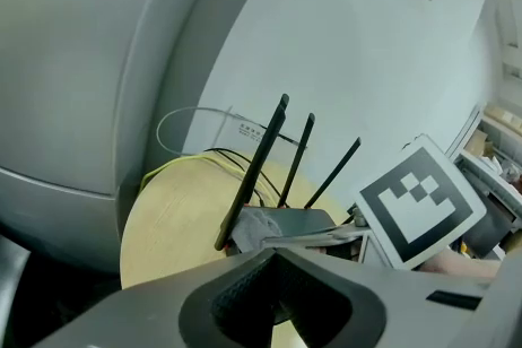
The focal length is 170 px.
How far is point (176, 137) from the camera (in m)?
0.57
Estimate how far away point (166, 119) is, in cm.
57.5
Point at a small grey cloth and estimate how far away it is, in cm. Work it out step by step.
Position in the image: (253, 227)
Endpoints: (233, 239), (269, 217)
Size in the image = sqrt((269 - 233)^2 + (239 - 217)^2) = 42 px
Actual size: about 5.3 cm
Depth = focal length * actual size / size in the image = 170 * 5.3 / 42 = 21.5 cm
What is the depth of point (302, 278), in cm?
7.3
